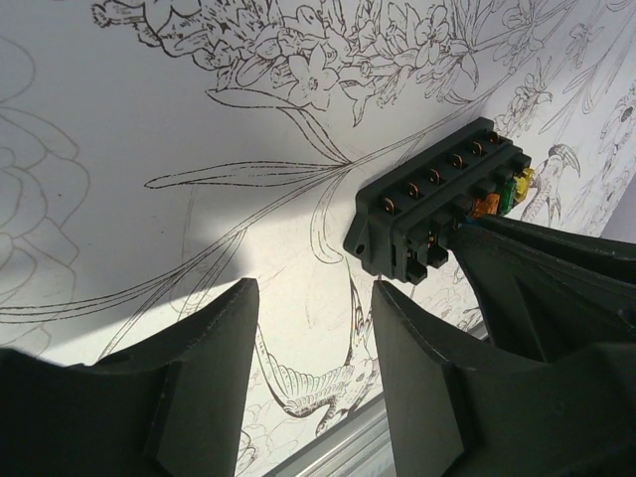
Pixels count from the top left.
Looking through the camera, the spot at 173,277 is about 5.4 inches away.
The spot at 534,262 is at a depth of 5.6 inches.
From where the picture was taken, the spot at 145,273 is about 5.1 inches away.
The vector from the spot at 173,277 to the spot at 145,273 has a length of 0.4 inches.
